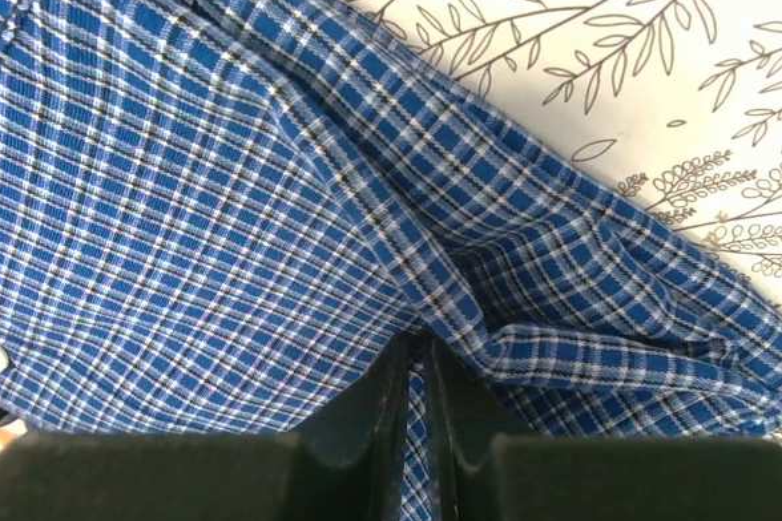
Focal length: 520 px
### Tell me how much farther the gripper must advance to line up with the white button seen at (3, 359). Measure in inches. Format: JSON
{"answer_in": 0.7}

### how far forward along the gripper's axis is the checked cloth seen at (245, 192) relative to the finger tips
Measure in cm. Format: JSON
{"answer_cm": 2.0}

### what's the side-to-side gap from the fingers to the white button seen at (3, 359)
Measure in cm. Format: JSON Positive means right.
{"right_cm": -15.4}

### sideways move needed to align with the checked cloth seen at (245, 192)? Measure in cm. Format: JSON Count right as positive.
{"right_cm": -4.3}

